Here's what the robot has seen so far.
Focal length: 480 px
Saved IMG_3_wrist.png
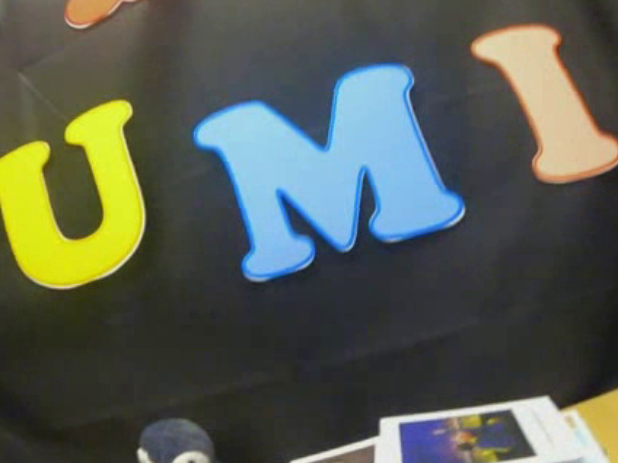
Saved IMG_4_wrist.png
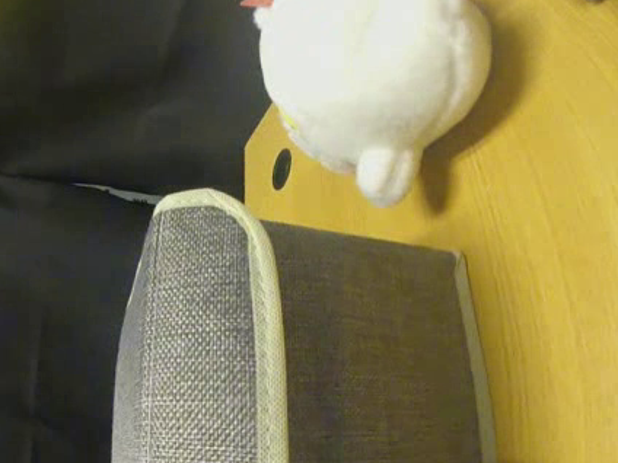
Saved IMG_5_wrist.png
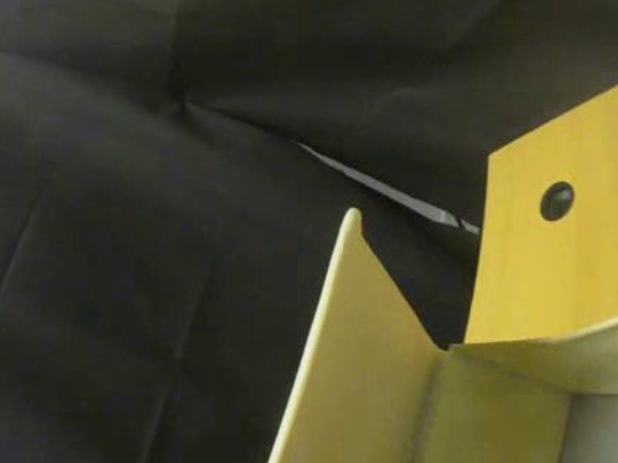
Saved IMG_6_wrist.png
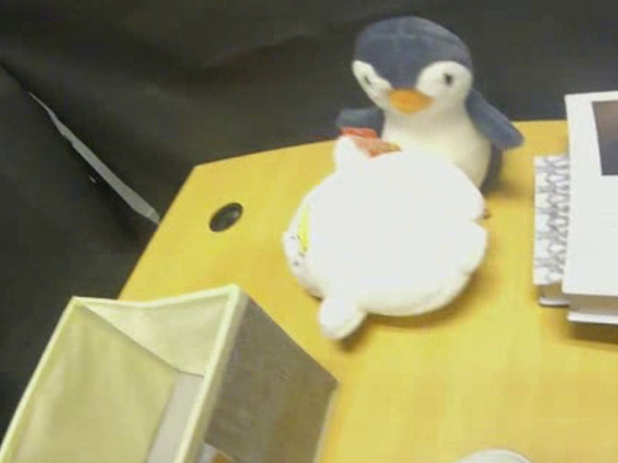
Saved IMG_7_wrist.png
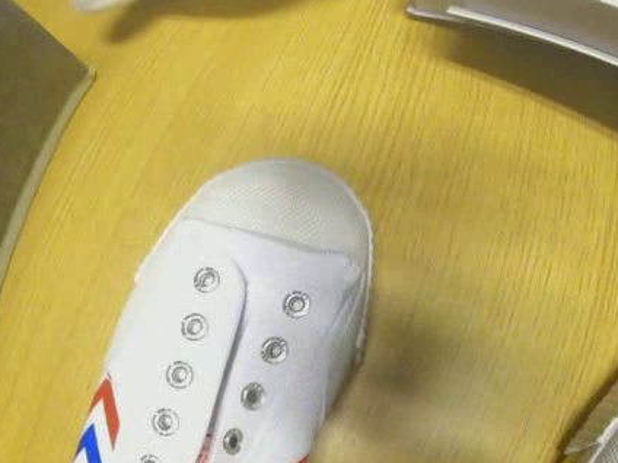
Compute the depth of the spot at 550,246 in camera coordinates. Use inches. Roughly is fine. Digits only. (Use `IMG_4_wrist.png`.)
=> 9
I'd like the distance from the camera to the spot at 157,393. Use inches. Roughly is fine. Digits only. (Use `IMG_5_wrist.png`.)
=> 31
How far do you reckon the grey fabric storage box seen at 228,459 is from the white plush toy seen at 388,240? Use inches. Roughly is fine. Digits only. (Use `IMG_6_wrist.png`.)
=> 8
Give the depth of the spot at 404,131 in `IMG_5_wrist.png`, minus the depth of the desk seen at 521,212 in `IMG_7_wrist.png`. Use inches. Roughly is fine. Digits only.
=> 26
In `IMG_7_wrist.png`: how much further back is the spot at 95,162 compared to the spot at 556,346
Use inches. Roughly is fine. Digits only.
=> 2
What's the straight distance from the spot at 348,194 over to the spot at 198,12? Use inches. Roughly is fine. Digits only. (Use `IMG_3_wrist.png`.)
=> 18
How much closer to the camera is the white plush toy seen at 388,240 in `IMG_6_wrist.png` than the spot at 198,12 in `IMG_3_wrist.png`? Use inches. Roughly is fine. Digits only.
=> 16
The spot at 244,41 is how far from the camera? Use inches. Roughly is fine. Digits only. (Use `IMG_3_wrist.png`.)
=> 30
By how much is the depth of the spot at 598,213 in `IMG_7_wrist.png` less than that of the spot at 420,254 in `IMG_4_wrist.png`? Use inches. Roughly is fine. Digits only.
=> 2
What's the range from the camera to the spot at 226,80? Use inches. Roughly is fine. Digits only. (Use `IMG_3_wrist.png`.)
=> 30
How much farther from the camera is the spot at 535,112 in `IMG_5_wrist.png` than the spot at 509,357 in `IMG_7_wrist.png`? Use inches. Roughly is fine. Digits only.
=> 19
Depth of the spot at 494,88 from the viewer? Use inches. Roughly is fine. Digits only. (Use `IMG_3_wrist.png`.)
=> 28
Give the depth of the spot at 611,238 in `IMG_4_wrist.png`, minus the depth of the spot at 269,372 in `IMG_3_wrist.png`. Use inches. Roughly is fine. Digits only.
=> -22
